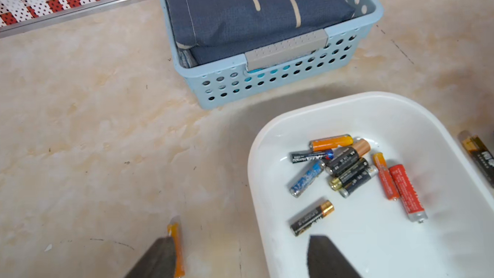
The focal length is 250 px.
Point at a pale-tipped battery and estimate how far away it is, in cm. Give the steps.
Location: (315, 169)
Edge pixels: (292, 194), (323, 161)
Span in the image = sqrt((323 - 292)^2 + (194 - 161)^2) = 45 px
Actual span: about 4.5 cm
Distance from the camera = focal length * actual span / span in the image = 250 * 4.5 / 45 = 25.0 cm
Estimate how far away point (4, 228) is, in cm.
25.5
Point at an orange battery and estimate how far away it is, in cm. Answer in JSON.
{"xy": [386, 180], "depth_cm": 23.9}
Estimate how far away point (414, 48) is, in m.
0.323
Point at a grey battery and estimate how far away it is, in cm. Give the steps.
Location: (359, 180)
Edge pixels: (341, 194), (376, 167)
Span in the image = sqrt((376 - 341)^2 + (194 - 167)^2) = 44 px
Actual span: about 4.4 cm
Distance from the camera = focal length * actual span / span in the image = 250 * 4.4 / 44 = 25.0 cm
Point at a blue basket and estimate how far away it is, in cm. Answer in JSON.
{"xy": [222, 81], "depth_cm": 25.9}
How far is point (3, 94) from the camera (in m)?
0.339
